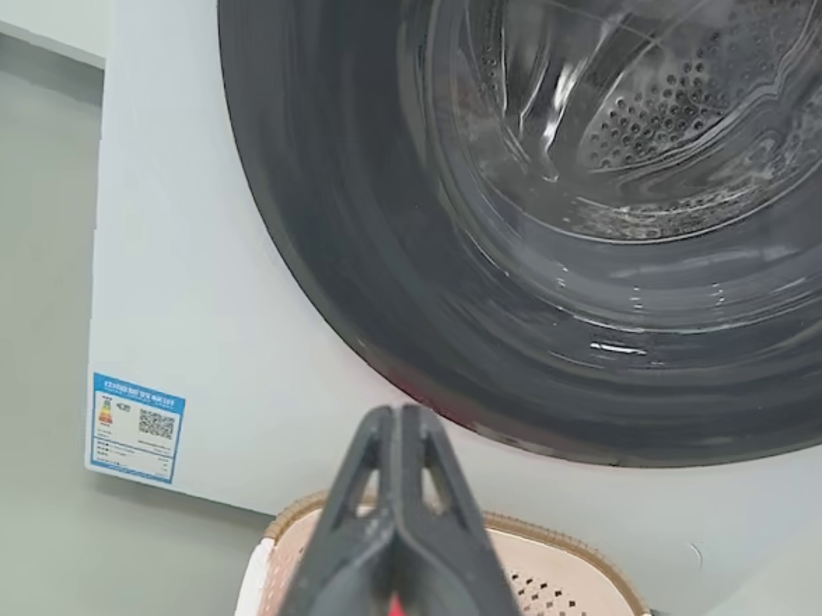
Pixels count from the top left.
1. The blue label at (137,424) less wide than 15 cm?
yep
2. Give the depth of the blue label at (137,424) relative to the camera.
55.7 cm
